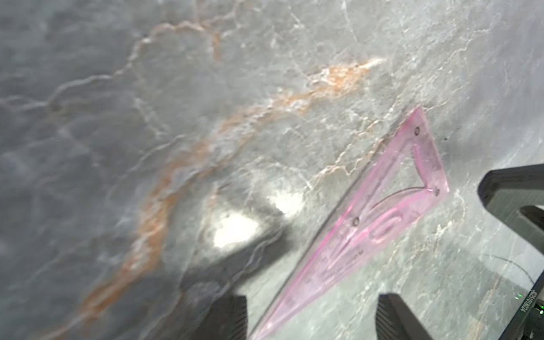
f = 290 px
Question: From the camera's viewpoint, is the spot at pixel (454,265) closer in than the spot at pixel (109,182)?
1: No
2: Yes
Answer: 1: No

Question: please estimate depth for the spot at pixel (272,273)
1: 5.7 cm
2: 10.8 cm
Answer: 2: 10.8 cm

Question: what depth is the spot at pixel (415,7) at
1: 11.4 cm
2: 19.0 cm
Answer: 1: 11.4 cm

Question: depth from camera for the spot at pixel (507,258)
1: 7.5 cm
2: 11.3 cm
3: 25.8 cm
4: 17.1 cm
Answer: 3: 25.8 cm

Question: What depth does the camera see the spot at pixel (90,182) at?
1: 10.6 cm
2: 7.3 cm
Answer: 2: 7.3 cm

